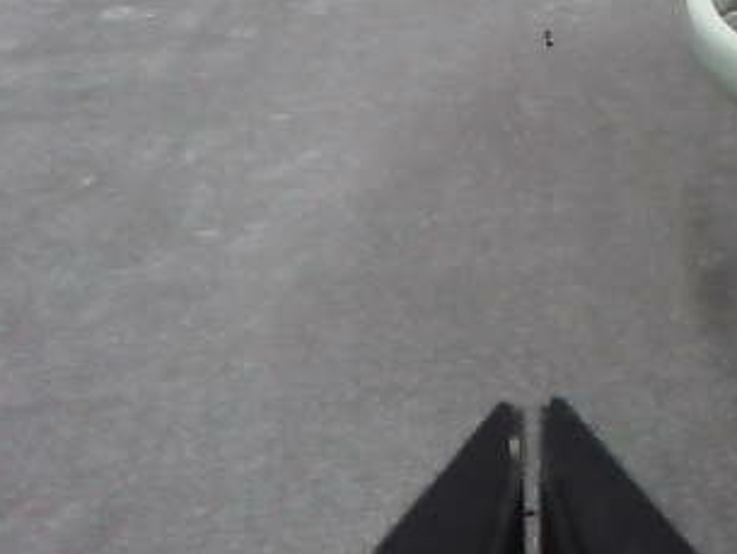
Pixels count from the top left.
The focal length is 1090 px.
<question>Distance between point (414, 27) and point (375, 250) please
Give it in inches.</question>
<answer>~7 in</answer>
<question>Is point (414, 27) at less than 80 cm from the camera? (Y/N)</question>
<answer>Y</answer>
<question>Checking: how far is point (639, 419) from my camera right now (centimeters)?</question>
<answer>Somewhere near 29 cm.</answer>
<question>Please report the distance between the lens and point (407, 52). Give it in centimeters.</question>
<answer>48 cm, roughly.</answer>
